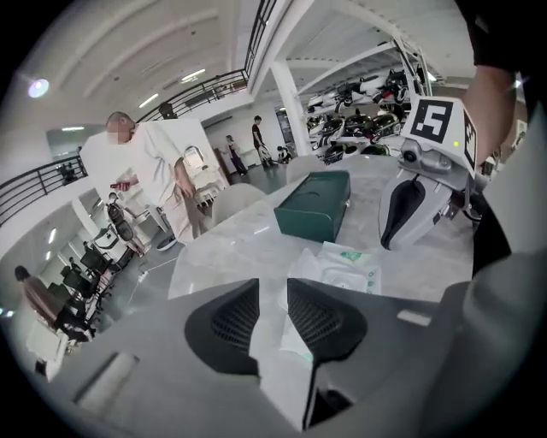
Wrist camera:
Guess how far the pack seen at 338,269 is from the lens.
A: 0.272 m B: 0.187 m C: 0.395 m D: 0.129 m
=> B
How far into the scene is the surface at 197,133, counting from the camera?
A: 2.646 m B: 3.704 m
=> A
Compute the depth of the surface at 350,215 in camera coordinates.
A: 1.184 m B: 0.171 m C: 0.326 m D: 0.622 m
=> C
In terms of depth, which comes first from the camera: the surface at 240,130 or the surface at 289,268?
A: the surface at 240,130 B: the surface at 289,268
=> B
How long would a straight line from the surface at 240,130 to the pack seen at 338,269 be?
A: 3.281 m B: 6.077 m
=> B
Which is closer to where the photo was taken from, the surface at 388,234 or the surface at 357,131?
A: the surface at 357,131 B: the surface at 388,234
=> B
